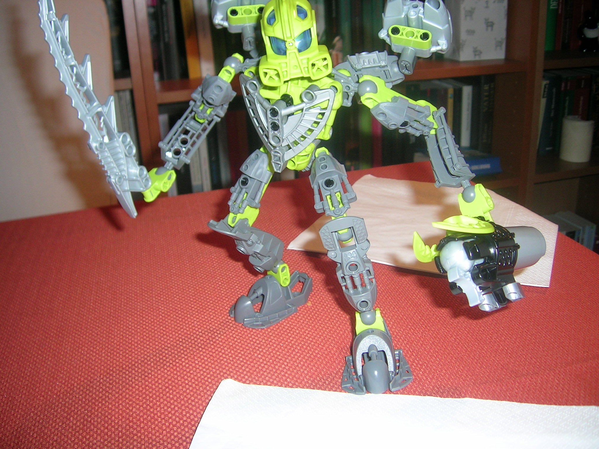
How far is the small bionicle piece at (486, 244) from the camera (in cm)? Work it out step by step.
Edges: (432, 223), (523, 297)
Real size ≈ 5.4 cm
Size in the image = √((523 - 432)² + (297 - 223)²) = 117 px
Focal length ≈ 610 px
Depth = focal length · real size / size in the image = 610 · 5.4 / 117 = 28.2 cm
